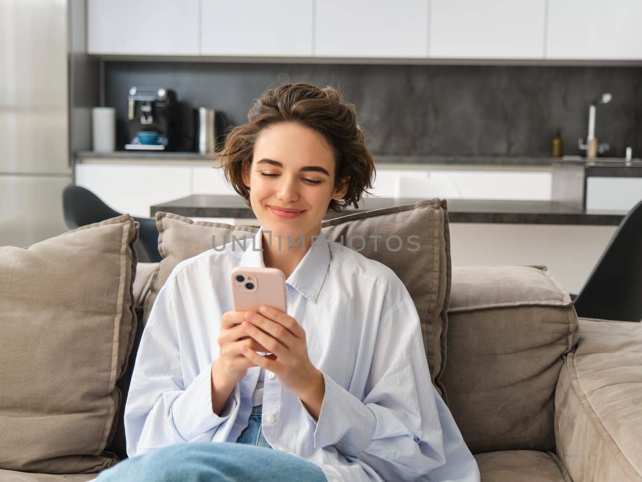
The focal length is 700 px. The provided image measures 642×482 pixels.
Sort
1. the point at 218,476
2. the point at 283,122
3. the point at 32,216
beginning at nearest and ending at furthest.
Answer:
the point at 218,476 → the point at 283,122 → the point at 32,216

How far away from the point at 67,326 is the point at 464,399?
0.82m

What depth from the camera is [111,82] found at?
5115mm

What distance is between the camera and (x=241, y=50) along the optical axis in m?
4.67

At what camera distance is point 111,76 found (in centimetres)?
511

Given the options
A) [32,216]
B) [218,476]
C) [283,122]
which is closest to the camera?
[218,476]

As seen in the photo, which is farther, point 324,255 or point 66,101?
point 66,101

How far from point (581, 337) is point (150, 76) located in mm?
4257

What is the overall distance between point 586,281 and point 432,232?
0.85m

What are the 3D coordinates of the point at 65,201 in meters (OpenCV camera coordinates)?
(-0.92, -0.14, 2.52)

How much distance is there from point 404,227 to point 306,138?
31cm

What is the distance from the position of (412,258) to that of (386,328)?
0.24m

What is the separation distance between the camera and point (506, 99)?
5020 mm

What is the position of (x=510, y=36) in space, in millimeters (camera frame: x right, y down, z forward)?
(1229, -1324, 4574)

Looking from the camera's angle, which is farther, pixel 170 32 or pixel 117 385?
pixel 170 32

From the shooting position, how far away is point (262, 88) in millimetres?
5102

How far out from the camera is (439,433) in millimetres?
1219

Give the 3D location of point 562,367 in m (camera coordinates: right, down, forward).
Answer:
(0.50, 0.26, 1.46)

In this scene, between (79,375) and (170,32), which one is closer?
(79,375)

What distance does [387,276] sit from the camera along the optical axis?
51.1 inches

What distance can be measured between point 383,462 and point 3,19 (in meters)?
3.63

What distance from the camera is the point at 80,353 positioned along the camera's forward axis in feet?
4.55

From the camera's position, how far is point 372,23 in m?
4.60
